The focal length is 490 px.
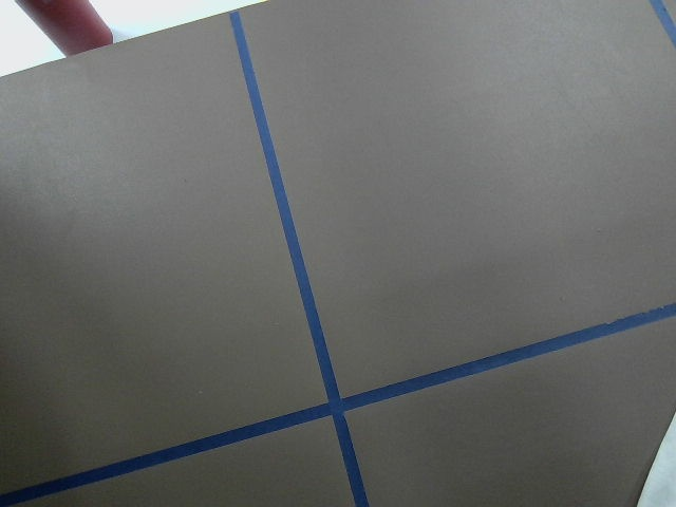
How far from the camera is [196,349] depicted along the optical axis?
0.42 m

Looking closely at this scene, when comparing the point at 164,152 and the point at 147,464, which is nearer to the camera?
the point at 147,464

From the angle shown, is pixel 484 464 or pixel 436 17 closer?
pixel 484 464

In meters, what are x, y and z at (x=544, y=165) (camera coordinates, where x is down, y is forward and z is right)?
(-0.082, 0.440, 0.184)

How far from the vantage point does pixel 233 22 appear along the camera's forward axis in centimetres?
49.4

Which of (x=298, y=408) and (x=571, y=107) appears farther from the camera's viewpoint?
(x=571, y=107)

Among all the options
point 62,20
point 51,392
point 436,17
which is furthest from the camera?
point 62,20

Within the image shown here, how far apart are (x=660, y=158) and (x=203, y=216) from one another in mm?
412

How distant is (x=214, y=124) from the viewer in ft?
1.53

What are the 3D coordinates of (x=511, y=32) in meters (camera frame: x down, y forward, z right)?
(-0.217, 0.474, 0.167)

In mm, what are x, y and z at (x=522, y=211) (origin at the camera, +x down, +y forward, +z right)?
(-39, 430, 161)

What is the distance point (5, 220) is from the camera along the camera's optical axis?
455 mm

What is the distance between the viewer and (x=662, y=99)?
449mm

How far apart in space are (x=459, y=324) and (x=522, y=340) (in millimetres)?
52

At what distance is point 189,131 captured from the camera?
0.47m

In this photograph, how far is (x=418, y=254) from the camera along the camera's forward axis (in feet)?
1.40

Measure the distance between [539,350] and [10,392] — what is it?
17.54 inches

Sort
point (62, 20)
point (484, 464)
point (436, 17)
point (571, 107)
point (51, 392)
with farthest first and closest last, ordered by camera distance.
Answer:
point (62, 20), point (436, 17), point (571, 107), point (51, 392), point (484, 464)

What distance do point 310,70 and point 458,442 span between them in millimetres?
360

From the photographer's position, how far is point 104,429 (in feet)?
1.33

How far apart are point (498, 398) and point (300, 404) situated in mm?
159

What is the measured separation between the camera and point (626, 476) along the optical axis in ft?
1.23

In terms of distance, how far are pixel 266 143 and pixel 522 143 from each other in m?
0.23
